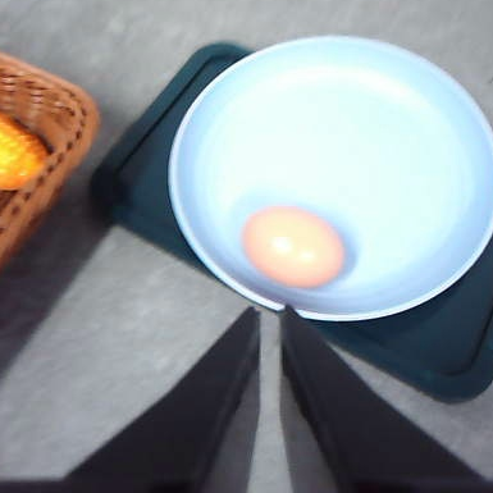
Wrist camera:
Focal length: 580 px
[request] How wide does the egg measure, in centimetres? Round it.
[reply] 6
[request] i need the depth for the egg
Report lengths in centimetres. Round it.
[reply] 31
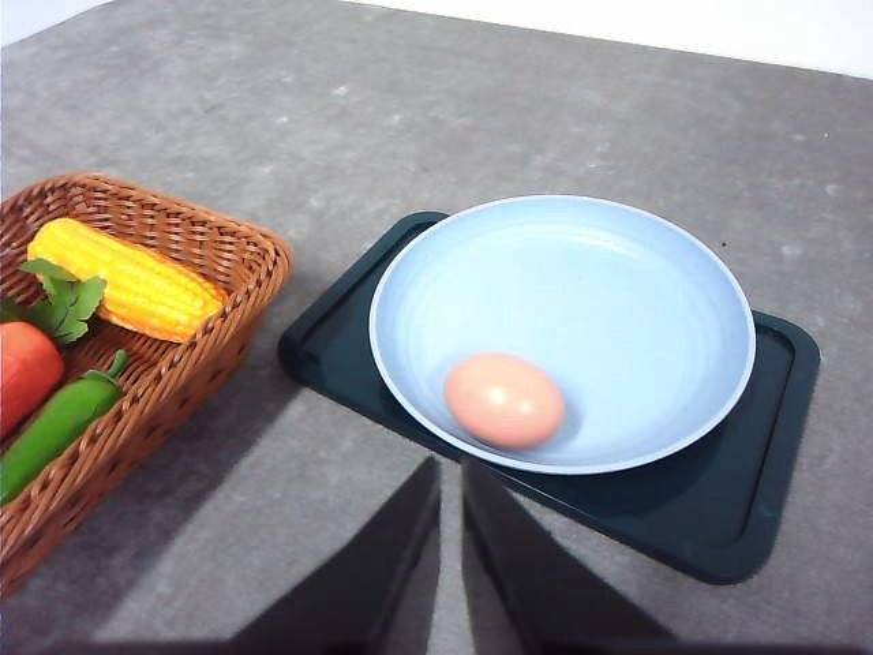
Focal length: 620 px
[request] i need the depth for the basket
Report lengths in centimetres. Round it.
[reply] 26
